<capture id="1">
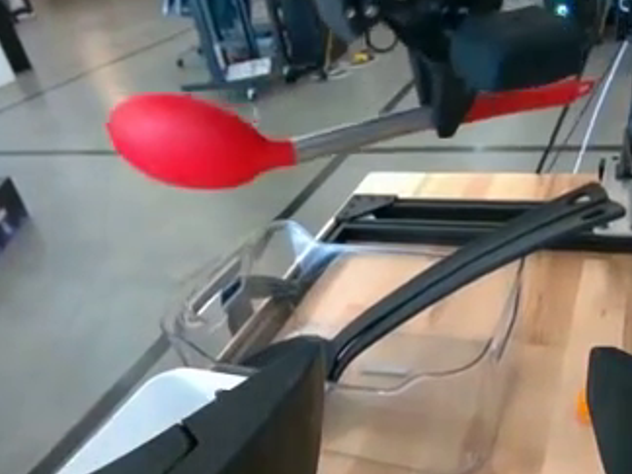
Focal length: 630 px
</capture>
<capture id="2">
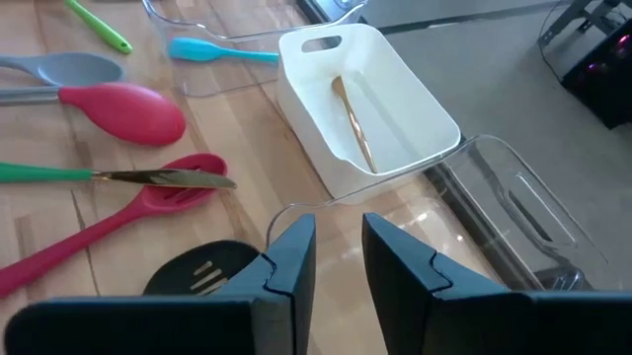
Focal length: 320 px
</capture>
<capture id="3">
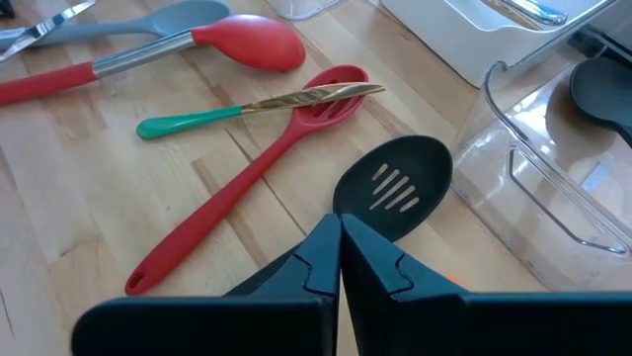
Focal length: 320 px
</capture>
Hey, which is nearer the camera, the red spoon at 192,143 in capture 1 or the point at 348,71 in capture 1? red spoon at 192,143 in capture 1
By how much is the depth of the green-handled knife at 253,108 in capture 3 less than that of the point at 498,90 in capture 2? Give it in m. 1.73
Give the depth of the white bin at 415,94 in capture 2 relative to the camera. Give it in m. 0.37
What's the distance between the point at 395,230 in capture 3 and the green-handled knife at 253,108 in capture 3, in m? 0.17
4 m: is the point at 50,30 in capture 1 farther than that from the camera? yep
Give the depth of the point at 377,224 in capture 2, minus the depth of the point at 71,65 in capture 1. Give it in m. -5.80
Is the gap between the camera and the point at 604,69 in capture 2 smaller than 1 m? nope
